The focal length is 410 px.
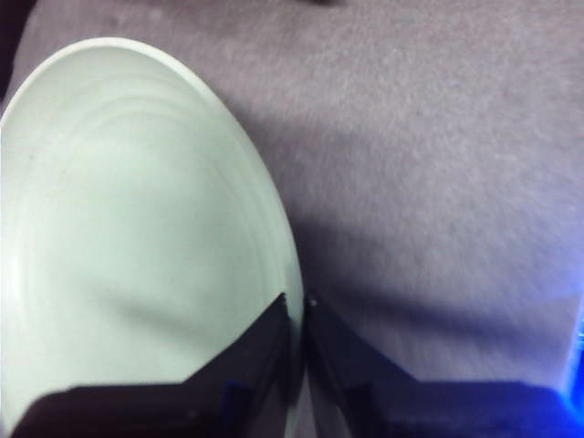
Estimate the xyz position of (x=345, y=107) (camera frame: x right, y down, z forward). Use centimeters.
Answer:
(2.0, -5.0, 18.3)

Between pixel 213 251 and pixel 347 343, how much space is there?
3.51 inches

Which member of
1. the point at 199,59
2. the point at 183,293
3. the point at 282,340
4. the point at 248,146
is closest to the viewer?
the point at 282,340

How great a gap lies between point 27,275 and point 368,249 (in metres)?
0.175

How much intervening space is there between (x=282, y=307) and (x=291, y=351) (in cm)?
1.2

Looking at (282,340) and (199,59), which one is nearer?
(282,340)

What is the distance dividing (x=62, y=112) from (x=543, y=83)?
203mm

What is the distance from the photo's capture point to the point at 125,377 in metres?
0.187

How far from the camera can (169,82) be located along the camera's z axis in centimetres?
16.6

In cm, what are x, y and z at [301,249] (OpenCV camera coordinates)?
(0.1, 1.3, 18.1)

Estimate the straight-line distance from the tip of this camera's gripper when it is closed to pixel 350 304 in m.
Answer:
0.045

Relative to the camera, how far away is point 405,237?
0.168 meters

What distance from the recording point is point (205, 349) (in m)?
0.170

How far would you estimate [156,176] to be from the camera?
179 millimetres

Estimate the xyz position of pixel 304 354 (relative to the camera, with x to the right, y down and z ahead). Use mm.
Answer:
(1, 37, 114)

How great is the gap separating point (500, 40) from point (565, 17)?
2.4 centimetres

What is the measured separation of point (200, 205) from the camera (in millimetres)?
171

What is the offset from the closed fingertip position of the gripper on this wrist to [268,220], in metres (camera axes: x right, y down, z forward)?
(-0.010, -0.027, 0.011)

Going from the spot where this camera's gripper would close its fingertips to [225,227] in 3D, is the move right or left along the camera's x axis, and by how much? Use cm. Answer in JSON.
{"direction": "left", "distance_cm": 2.9}

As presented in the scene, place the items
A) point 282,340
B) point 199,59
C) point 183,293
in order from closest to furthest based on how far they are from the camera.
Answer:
point 282,340
point 183,293
point 199,59

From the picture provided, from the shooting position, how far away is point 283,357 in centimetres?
10.2

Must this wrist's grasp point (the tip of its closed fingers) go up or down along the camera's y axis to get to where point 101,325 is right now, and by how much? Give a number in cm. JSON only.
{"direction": "down", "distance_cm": 2.3}

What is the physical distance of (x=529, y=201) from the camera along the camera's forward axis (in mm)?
155

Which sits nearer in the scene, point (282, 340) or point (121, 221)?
point (282, 340)

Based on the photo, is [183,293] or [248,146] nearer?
[248,146]

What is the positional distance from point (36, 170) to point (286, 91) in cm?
12.9

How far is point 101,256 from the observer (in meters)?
0.196
